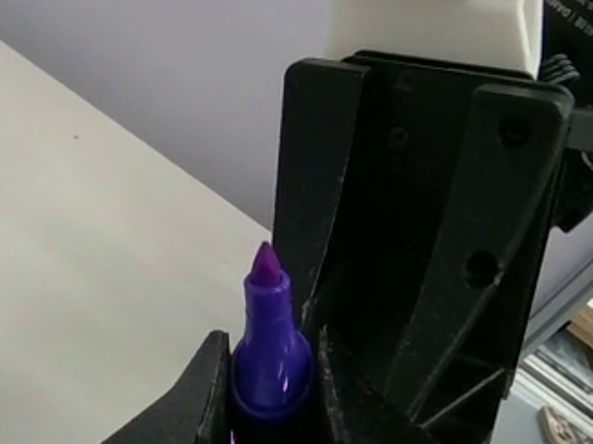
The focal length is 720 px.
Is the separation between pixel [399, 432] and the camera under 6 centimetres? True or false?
false

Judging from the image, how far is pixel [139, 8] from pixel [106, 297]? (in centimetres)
39 centimetres

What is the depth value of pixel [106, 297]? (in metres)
0.55 metres

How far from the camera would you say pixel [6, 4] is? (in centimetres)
81 centimetres

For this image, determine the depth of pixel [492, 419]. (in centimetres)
20 centimetres

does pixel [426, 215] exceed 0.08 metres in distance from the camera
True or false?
true

